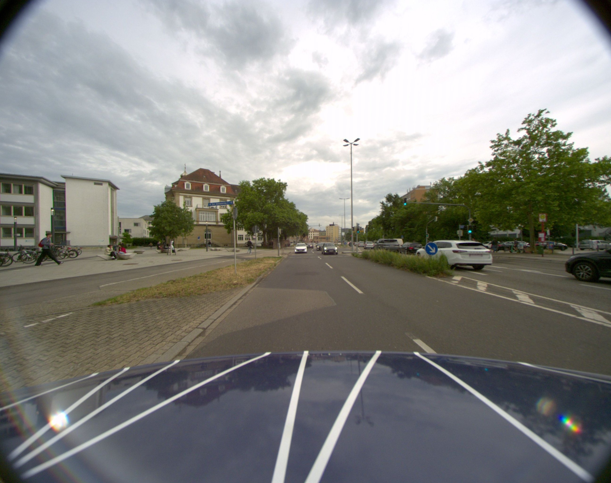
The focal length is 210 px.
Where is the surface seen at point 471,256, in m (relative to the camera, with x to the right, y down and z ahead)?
(7.18, 0.53, 9.37)

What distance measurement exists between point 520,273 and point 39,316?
17.1 meters

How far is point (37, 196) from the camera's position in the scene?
1271 inches

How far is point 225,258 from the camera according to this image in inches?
772

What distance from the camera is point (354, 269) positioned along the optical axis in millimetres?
12173

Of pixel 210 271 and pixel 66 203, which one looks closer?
pixel 210 271

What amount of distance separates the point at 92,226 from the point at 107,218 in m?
2.54

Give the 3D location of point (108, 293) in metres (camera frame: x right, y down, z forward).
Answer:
(-6.39, 1.60, 6.91)

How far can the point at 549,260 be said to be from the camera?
46.7 ft

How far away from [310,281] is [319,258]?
1098cm

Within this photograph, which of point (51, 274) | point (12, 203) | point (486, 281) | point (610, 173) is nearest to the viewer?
point (486, 281)

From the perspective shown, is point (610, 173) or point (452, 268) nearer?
point (452, 268)

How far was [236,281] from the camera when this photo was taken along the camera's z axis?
8.77m

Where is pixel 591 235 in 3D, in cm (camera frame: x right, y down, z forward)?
(6604, -208, 4982)

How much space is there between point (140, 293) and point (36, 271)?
32.1 ft

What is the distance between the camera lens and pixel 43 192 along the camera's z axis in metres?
33.2

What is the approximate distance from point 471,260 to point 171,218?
79.4 feet

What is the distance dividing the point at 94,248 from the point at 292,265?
130ft

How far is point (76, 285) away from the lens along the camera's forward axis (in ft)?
25.2

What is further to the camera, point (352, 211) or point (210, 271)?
point (352, 211)

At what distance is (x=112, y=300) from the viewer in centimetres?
595

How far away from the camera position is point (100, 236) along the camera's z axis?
38689mm

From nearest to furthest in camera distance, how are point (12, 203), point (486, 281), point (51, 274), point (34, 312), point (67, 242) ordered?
1. point (34, 312)
2. point (486, 281)
3. point (51, 274)
4. point (12, 203)
5. point (67, 242)
